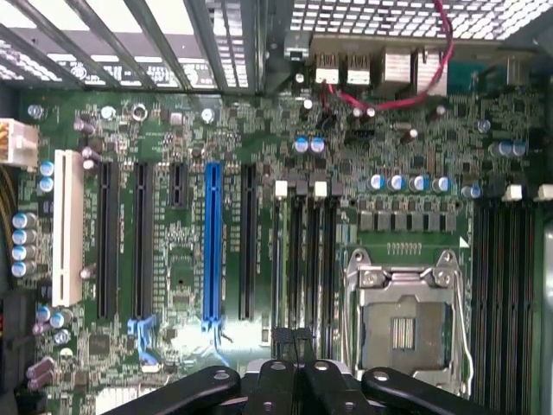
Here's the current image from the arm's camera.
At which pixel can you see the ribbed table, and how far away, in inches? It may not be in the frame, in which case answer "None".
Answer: None
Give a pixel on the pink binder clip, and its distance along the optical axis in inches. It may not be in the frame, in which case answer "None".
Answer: None
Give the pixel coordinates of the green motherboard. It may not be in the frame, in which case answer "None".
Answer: (174, 286)
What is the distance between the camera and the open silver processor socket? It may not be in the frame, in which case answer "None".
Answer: 8 inches
